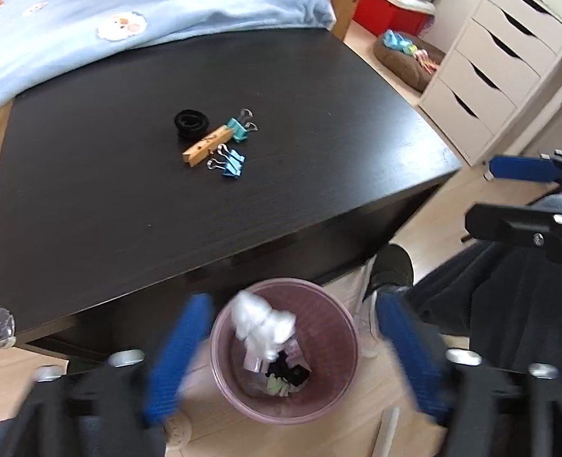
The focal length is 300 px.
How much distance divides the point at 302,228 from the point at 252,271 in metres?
0.136

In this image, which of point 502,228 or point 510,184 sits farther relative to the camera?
point 510,184

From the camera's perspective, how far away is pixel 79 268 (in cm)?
21.6

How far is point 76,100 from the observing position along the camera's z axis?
0.309m

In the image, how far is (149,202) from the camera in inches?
10.17

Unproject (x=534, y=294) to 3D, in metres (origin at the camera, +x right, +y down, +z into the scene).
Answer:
(0.225, 0.061, 0.193)

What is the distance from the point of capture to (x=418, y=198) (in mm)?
423

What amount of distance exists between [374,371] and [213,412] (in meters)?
0.347

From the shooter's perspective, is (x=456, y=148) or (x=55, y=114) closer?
(x=55, y=114)

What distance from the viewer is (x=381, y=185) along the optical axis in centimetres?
31.3

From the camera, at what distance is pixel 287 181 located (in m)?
0.294

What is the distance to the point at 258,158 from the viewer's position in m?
0.302

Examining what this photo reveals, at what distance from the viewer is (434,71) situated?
1124 mm

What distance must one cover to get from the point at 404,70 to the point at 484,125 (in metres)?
0.473

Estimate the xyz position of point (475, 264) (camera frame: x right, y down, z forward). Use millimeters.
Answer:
(218, 42, 285)

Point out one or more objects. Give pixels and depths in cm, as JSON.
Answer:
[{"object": "pink bin", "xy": [327, 367], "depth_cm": 47.5}, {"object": "white wad", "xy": [264, 324], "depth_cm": 42.8}]

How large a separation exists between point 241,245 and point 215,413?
429mm

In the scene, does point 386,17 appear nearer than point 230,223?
No
